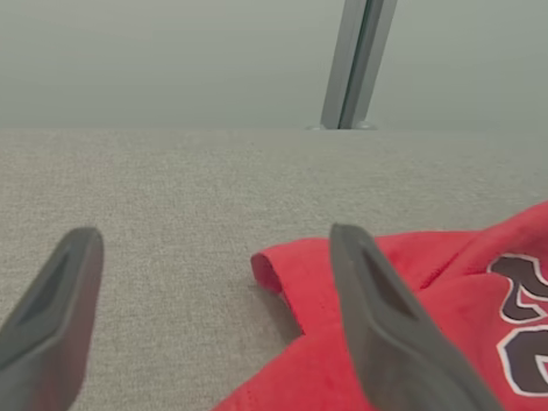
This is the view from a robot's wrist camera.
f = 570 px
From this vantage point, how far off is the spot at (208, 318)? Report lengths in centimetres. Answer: It's 24.9 centimetres away.
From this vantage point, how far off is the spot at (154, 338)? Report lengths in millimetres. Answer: Roughly 235 millimetres.
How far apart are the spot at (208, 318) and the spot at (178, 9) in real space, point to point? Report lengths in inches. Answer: About 19.0 inches, straight-line.
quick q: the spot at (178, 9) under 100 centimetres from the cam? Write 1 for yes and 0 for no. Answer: 1
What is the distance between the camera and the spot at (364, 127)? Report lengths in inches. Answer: It's roughly 32.1 inches from the lens.
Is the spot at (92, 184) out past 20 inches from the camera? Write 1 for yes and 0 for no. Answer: 0
